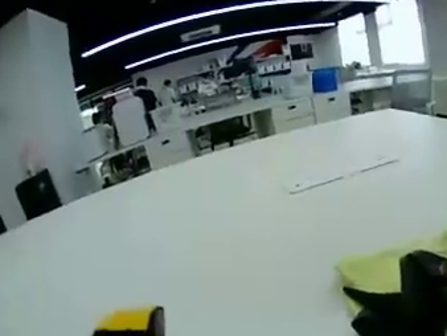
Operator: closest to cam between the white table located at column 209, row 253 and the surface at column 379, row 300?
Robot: surface at column 379, row 300
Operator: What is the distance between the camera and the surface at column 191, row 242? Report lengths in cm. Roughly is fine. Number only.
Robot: 52
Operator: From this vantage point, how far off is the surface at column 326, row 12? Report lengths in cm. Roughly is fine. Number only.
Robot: 589
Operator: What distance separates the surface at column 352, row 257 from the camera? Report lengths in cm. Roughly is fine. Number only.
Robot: 33
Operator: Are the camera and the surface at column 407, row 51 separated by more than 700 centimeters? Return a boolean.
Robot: false
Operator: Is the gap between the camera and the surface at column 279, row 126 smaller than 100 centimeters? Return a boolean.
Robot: false
